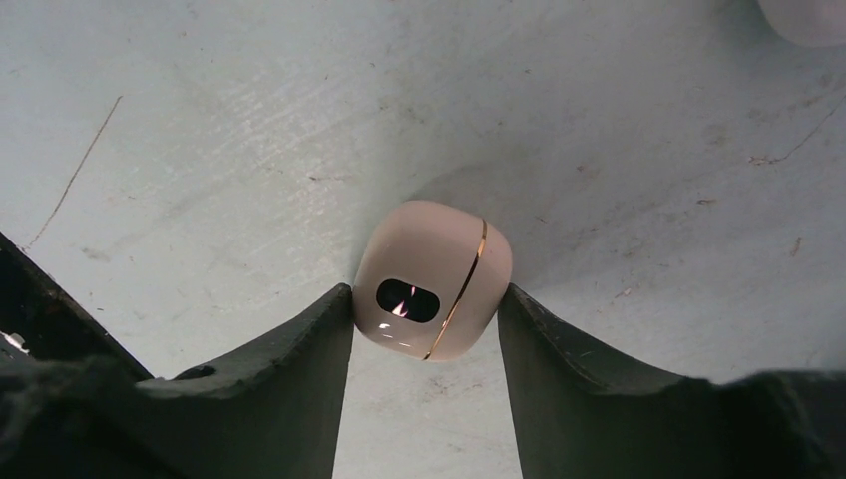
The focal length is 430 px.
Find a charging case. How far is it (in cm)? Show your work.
Location: (439, 254)
Edges: (404, 354), (458, 210)
Apparent size = sqrt((458 - 404)^2 + (354 - 210)^2) = 154 px
Actual size: about 4.8 cm
Distance from the camera = focal length * actual size / apparent size = 430 * 4.8 / 154 = 13.4 cm
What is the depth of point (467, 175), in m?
0.13
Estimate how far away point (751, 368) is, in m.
0.17
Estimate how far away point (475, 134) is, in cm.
12.7
